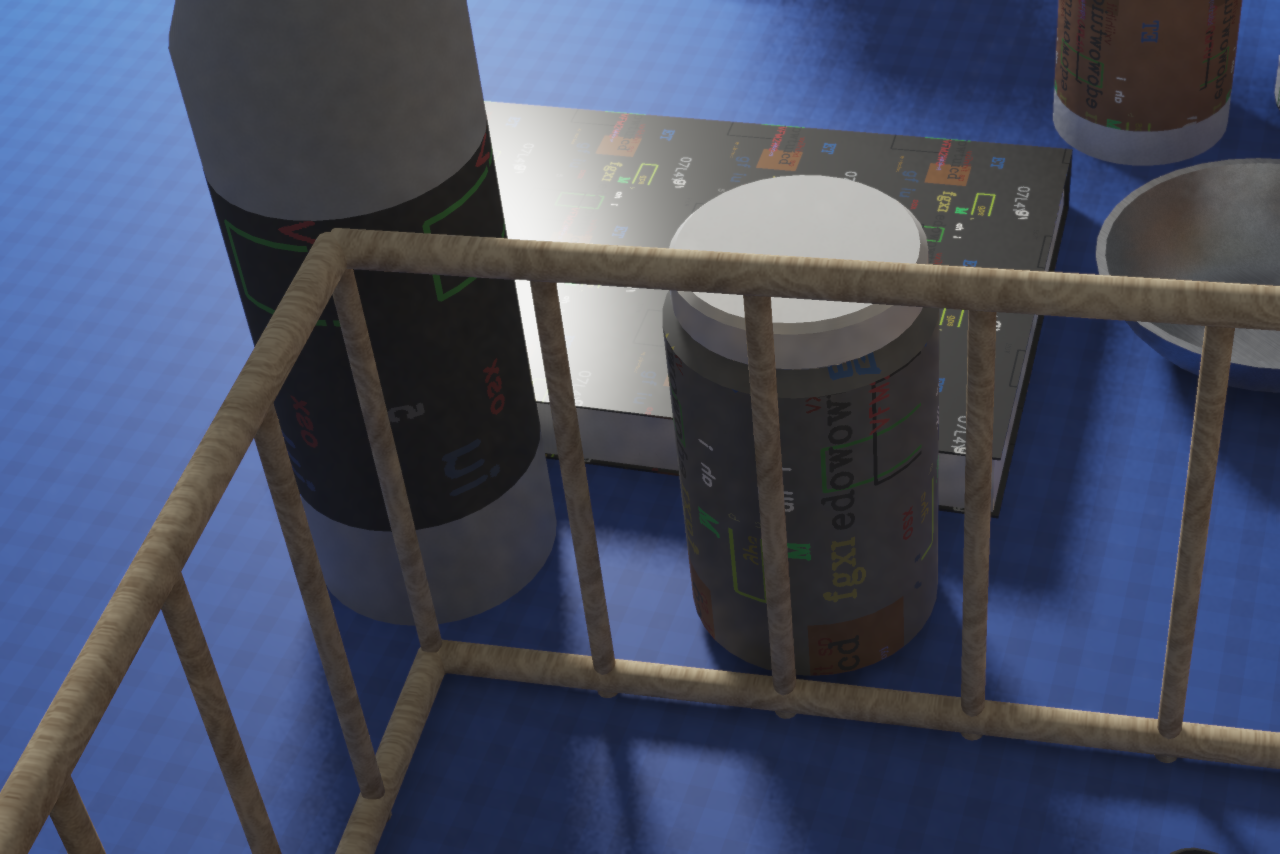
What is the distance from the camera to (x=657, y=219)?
698 millimetres

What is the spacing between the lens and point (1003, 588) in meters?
0.587

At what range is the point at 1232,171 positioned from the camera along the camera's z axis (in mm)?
680

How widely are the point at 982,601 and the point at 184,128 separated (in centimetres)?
44.9

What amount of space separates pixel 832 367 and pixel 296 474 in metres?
0.174

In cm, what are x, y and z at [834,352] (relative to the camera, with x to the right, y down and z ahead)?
(4.8, -1.8, 48.7)

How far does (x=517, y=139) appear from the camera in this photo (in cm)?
74.5

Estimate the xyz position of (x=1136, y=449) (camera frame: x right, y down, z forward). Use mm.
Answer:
(156, 7, 625)

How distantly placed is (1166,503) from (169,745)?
0.306 meters

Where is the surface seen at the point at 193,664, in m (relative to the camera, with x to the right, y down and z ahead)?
(-0.095, 0.050, 0.422)

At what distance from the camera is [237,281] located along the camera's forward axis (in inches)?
21.13

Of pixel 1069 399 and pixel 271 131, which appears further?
pixel 1069 399

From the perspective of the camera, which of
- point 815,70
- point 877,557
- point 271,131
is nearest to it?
point 271,131

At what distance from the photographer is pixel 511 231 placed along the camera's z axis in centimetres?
70.1

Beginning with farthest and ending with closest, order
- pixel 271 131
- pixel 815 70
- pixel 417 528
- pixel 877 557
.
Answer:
pixel 815 70 > pixel 417 528 > pixel 877 557 > pixel 271 131

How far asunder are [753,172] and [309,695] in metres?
0.256

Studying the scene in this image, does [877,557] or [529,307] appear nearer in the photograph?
[877,557]

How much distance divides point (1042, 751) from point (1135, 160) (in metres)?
0.281

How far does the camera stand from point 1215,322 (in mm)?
432

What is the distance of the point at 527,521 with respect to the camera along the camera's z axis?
0.595 meters

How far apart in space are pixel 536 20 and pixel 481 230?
1.165ft

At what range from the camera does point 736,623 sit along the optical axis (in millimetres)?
558
